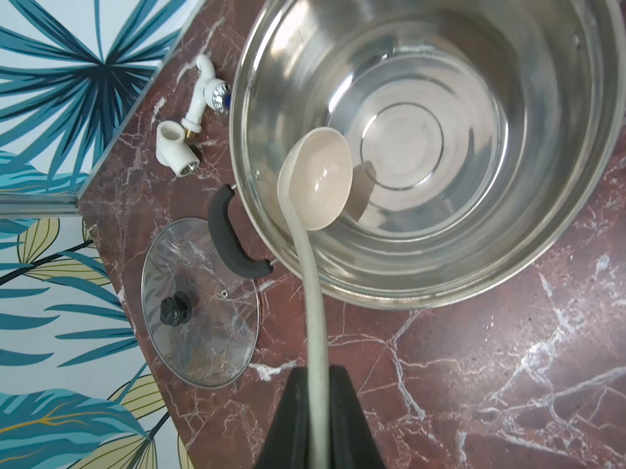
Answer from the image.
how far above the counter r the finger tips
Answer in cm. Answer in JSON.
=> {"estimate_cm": 23.2}
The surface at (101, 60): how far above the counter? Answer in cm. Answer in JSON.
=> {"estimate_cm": 5.5}
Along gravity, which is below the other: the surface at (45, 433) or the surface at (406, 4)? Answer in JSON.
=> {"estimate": "surface at (406, 4)"}
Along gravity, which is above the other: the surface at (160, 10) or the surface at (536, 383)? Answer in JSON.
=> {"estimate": "surface at (160, 10)"}
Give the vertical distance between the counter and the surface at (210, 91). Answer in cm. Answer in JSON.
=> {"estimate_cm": 3.3}
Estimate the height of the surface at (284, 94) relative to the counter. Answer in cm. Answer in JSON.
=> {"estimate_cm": 8.3}
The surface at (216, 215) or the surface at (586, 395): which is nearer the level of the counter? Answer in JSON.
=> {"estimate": "surface at (586, 395)"}
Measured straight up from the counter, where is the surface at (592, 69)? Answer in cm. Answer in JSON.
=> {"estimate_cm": 10.8}
